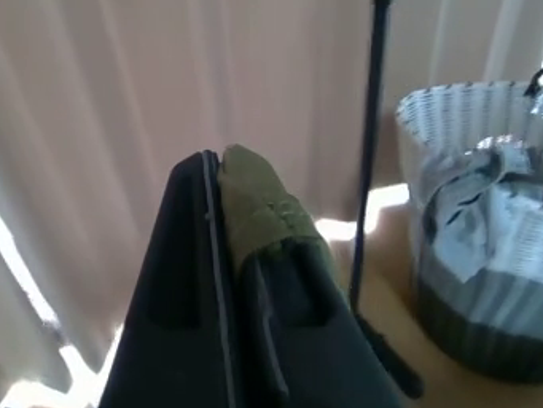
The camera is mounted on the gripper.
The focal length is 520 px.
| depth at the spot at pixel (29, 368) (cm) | 100 |
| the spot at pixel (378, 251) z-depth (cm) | 133 |
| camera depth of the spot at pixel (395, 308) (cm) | 122 |
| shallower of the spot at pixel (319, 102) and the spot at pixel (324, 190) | spot at pixel (319, 102) |
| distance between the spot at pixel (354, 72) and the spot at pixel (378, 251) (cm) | 47 |
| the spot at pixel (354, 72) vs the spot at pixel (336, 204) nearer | spot at pixel (354, 72) |
